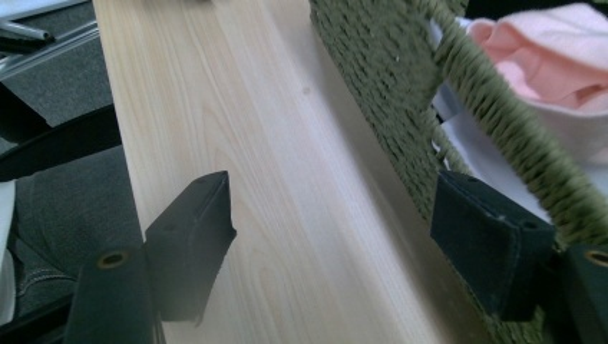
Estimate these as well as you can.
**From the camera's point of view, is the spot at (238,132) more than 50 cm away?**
no

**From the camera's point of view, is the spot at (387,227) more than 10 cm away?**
yes

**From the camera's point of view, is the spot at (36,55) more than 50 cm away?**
yes

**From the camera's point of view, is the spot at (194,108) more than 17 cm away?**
yes

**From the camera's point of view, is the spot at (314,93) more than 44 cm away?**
no

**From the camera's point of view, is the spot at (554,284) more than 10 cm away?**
no

